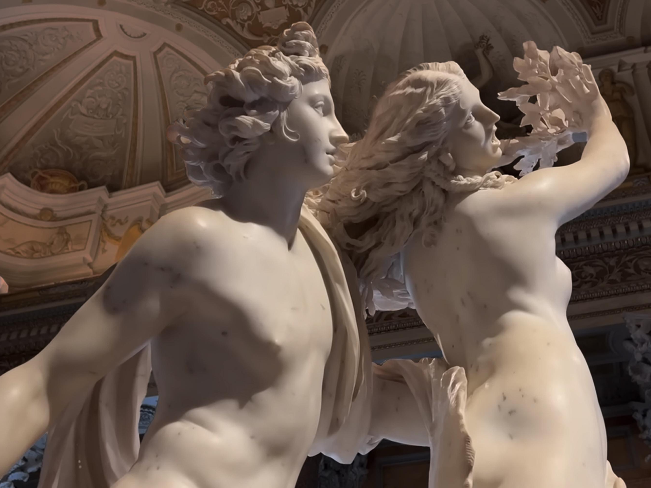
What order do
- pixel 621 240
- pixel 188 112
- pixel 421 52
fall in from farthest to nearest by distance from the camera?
pixel 421 52 > pixel 621 240 > pixel 188 112

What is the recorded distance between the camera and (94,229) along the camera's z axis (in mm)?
9078

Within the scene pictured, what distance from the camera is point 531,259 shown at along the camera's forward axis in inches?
62.3

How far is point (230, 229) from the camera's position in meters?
1.41

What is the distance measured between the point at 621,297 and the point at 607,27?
291 centimetres

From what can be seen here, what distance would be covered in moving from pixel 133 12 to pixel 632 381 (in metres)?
6.42

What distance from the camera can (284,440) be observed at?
129cm

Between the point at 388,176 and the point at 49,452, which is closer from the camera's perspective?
the point at 49,452

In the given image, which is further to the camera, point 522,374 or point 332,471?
point 332,471

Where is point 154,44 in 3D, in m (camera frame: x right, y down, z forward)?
(-1.93, -2.27, 8.85)

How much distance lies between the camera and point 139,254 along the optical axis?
1.35 meters

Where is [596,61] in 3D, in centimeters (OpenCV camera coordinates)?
(268, -181, 756)

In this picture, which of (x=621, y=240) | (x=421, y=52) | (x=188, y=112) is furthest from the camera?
(x=421, y=52)

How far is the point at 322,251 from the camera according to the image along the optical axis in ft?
5.34

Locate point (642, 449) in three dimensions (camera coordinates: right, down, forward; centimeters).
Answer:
(290, 188, 694)

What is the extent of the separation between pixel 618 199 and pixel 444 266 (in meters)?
5.52

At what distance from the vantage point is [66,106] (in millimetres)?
9233

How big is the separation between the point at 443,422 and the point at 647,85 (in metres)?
7.16

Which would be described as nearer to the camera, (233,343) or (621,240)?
(233,343)

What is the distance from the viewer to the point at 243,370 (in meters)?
1.31

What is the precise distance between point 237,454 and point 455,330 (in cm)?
59

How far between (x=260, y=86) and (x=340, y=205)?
0.40m

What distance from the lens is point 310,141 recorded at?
152 centimetres
